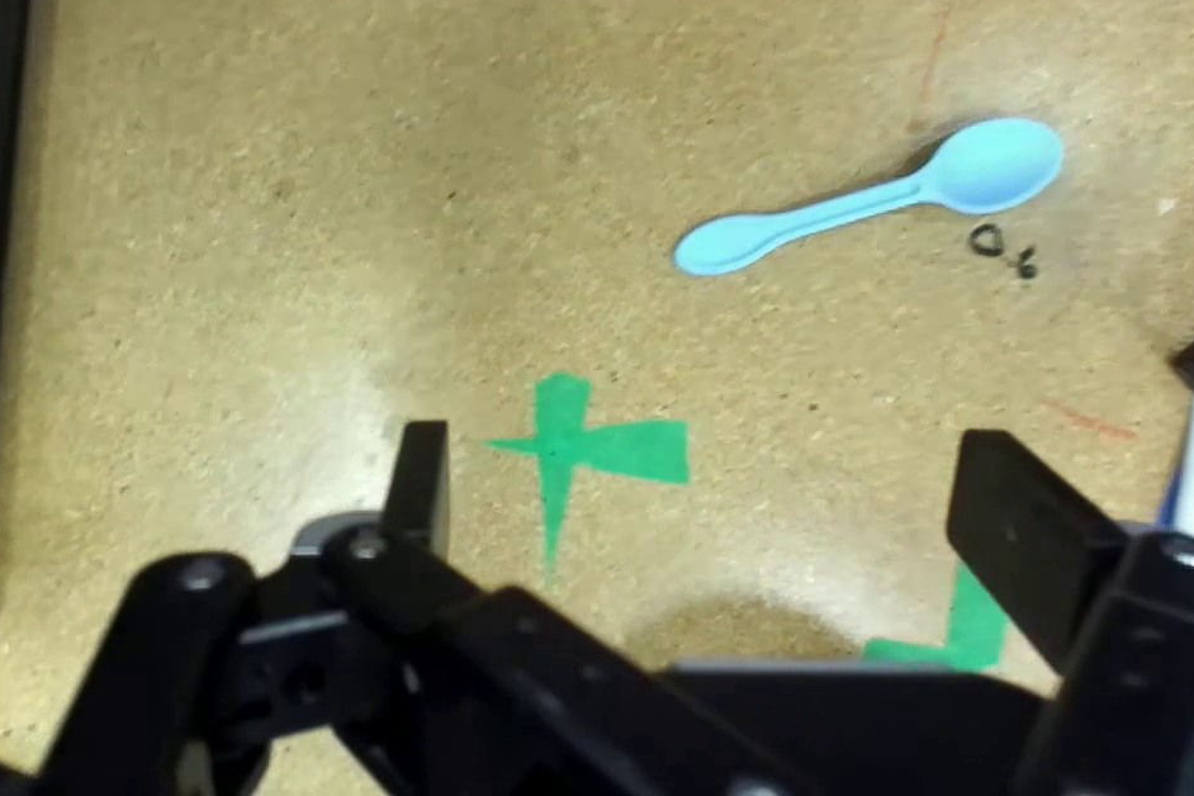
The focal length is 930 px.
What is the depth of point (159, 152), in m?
0.326
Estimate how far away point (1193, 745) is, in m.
0.077
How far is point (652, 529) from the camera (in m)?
0.339
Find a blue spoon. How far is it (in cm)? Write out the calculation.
Position in the image: (996, 164)
Endpoints: (681, 269), (1061, 143)
Span in pixels = √((1061 − 681)² + (269 − 143)²) = 400 px
Actual span ≈ 14.4 cm
Depth = focal length × actual span ÷ span in pixels = 930 × 14.4 ÷ 400 = 33.5 cm
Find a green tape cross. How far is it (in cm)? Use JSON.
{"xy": [636, 449], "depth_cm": 33.8}
